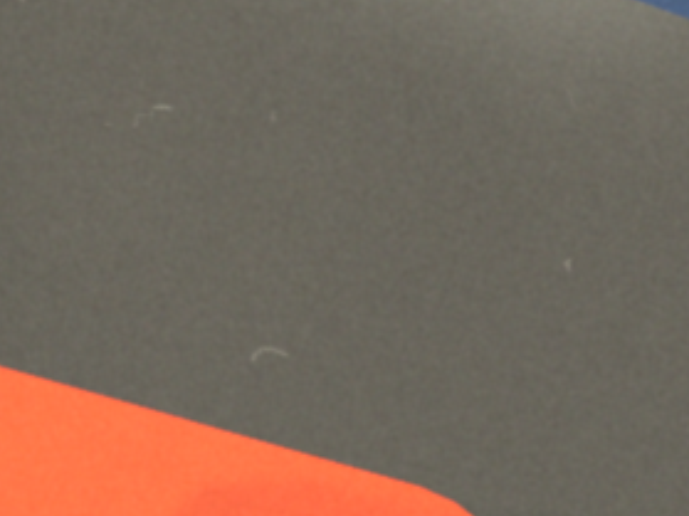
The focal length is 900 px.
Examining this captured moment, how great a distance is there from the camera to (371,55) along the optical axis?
0.183 meters

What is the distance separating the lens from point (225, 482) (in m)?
0.126

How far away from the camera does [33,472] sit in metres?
0.118

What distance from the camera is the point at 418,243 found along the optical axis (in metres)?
0.161

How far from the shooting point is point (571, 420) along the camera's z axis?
0.150 metres

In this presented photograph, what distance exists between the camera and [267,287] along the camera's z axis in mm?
147

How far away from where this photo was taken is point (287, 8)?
18.5 centimetres

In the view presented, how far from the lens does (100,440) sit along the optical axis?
0.124 meters
